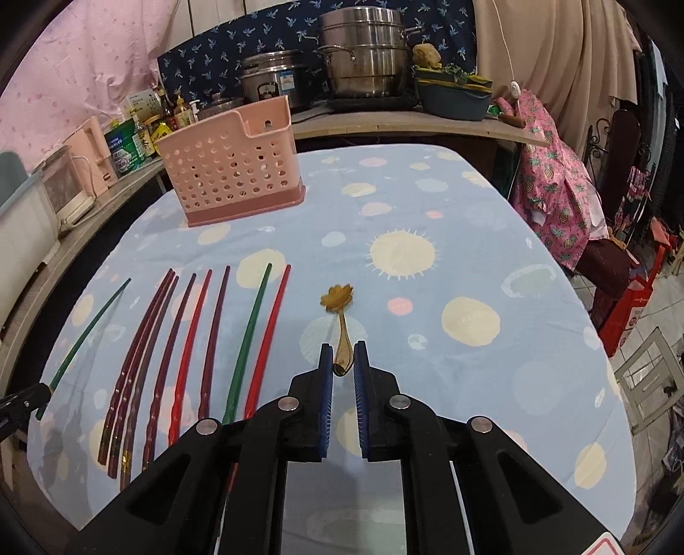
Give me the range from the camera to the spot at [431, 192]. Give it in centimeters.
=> 32.4cm
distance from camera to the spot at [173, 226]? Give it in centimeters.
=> 36.3cm
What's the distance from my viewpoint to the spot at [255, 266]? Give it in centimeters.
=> 25.8cm
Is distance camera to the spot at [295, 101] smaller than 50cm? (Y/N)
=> N
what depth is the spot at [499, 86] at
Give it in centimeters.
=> 69.5cm
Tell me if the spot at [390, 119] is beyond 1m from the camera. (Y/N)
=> N
